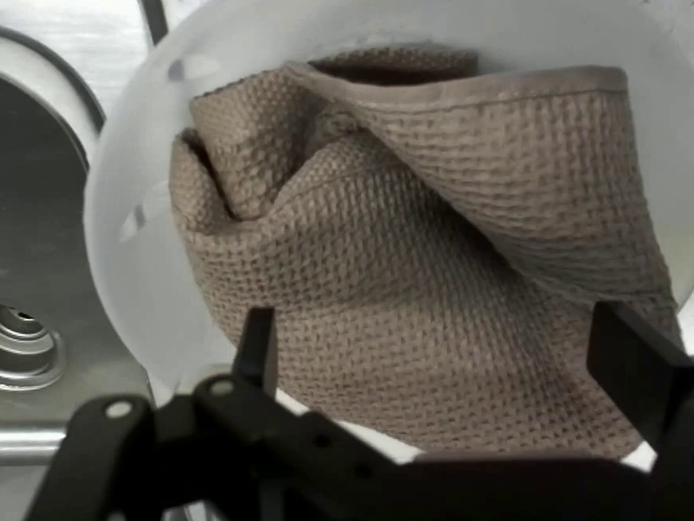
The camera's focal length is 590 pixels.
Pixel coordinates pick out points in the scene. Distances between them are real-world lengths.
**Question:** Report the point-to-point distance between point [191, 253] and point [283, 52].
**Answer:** Approx. 8.2 cm

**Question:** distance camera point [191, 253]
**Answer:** Approx. 22.4 cm

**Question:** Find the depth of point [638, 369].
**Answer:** Approx. 13.7 cm

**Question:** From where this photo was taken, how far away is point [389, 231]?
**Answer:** Approx. 21.3 cm

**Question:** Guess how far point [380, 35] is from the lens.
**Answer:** Approx. 21.4 cm

